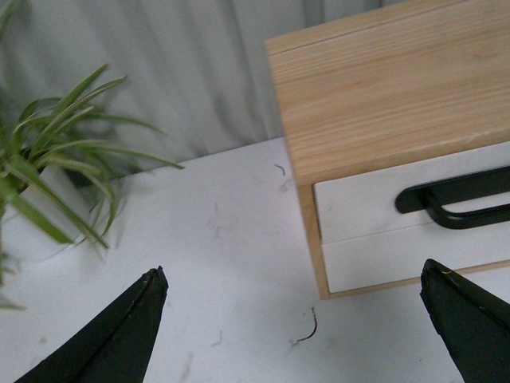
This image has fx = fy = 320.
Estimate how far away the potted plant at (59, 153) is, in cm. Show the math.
Physical size ≈ 26.3 cm
Endpoints: (34, 101), (106, 248)
Size in pixels = √((106 − 34)² + (248 − 101)²) = 164 px
Distance = focal length × physical size ÷ size in pixels = 320 × 26.3 ÷ 164 = 51.3 cm
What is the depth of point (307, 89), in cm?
29.9
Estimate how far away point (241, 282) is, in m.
0.42
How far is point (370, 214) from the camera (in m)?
0.26
